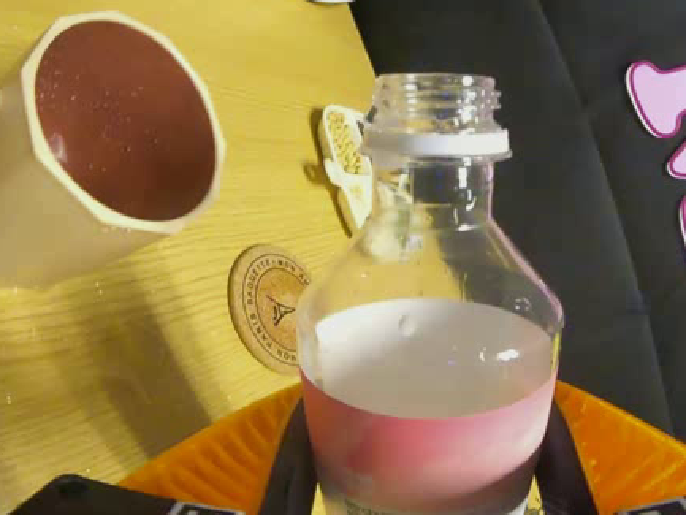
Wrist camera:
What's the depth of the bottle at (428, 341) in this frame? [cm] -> 9.9cm
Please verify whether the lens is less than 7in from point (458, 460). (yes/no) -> yes
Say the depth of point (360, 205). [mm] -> 419mm
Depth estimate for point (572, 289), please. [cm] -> 66.0cm
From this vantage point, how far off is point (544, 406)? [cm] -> 10.7cm
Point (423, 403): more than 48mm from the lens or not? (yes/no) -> yes
